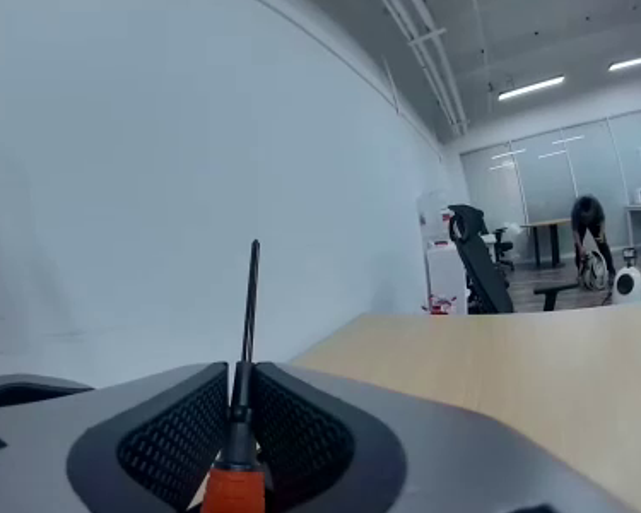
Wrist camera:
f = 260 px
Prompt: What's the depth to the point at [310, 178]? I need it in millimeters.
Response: 895 mm

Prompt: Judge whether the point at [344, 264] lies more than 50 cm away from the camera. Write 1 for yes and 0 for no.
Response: 1

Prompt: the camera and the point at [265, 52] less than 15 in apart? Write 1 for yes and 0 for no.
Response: 0

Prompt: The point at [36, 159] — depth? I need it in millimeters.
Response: 242 mm

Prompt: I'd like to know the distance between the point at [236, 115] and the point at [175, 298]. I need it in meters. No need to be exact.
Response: 0.52 m

